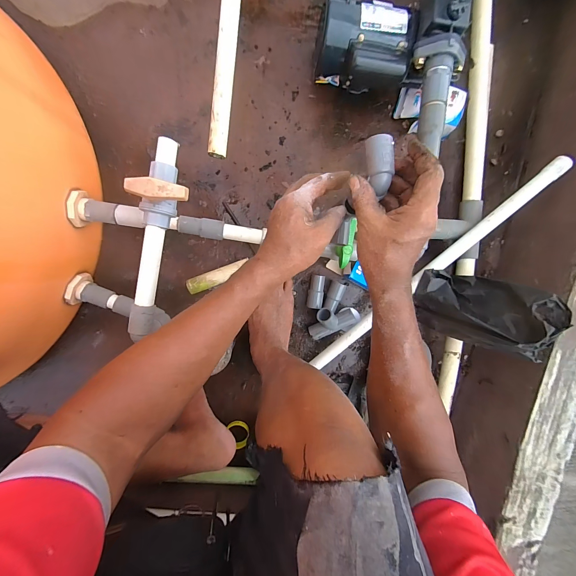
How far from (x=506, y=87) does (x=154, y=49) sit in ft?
2.518

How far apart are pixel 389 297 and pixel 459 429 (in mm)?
554

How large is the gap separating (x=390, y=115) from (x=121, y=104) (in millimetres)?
554

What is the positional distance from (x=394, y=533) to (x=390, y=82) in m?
0.739

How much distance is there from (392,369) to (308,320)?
1.033 feet

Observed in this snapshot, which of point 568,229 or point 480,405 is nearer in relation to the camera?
point 568,229

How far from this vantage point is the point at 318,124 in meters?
0.599

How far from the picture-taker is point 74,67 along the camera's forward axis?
536mm

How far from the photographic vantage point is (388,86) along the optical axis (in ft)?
1.961

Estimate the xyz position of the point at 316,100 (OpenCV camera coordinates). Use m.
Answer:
(0.059, -0.395, 0.592)

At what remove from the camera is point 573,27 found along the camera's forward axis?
59.6 centimetres

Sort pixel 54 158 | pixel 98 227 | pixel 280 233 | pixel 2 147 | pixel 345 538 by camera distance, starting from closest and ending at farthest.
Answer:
pixel 345 538
pixel 280 233
pixel 2 147
pixel 54 158
pixel 98 227

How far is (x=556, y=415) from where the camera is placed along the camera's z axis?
524 millimetres

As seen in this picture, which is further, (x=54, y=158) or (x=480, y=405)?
(x=480, y=405)

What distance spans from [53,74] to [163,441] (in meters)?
0.663

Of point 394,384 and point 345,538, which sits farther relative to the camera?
point 394,384

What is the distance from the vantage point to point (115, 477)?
0.803 feet

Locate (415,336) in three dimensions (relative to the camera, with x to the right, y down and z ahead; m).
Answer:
(0.146, 0.056, 0.324)

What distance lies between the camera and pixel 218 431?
1.873 feet

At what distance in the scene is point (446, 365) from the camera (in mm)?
608

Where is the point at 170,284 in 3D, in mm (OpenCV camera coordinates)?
(-251, -9, 601)

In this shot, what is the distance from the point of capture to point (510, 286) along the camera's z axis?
495 millimetres

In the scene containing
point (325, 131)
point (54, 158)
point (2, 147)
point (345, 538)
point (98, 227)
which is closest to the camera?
point (345, 538)
